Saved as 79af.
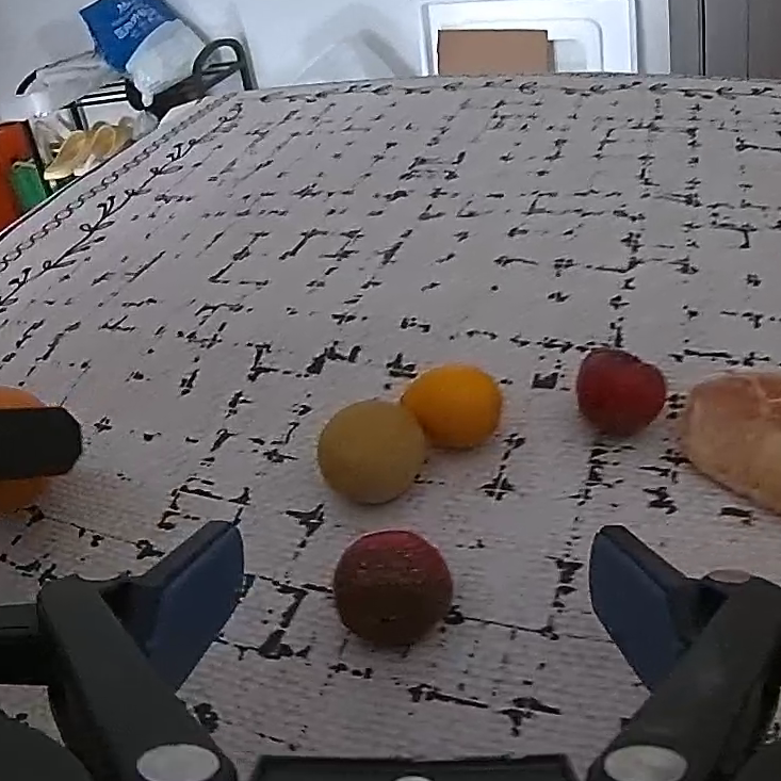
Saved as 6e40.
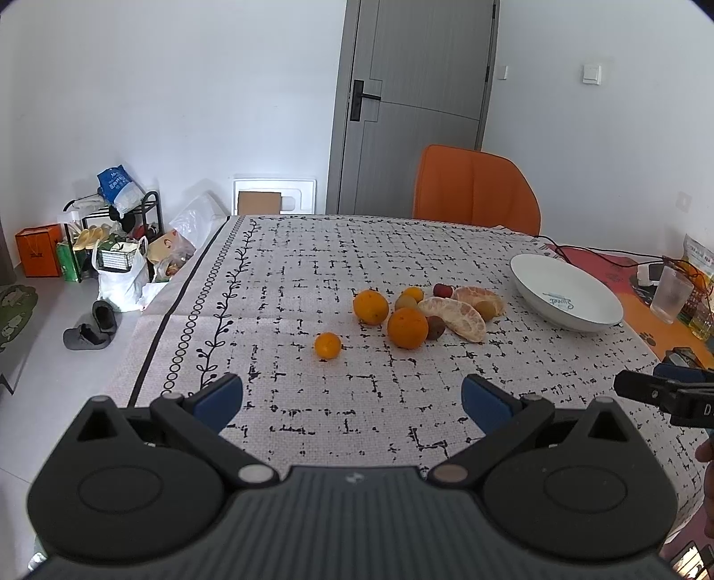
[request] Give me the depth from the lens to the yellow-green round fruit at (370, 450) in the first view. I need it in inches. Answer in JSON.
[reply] {"value_in": 7.9}
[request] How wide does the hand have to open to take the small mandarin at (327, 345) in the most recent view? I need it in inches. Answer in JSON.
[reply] {"value_in": 1.1}
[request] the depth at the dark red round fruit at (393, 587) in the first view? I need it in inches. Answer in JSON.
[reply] {"value_in": 6.4}
